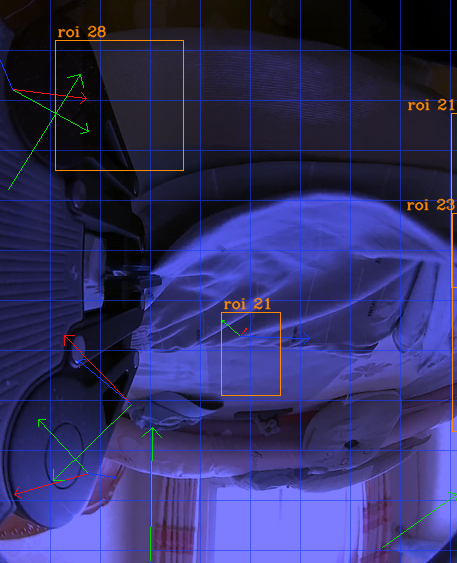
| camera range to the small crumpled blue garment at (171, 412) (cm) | 51.9 |
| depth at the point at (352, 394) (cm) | 55.9 |
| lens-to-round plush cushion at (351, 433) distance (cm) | 55.8 |
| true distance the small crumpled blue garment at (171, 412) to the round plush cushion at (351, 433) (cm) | 49.7 |
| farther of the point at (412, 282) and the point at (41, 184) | point at (412, 282) |
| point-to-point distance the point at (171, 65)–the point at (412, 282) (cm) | 25.1 |
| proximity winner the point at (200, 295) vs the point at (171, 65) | point at (171, 65) |
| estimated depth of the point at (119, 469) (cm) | 119.7 |
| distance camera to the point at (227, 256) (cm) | 16.3 |
